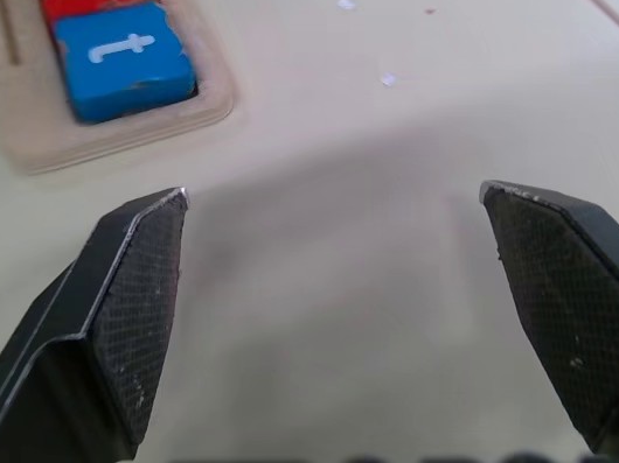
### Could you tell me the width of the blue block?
about 1.2 in

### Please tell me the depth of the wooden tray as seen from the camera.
about 4.5 in

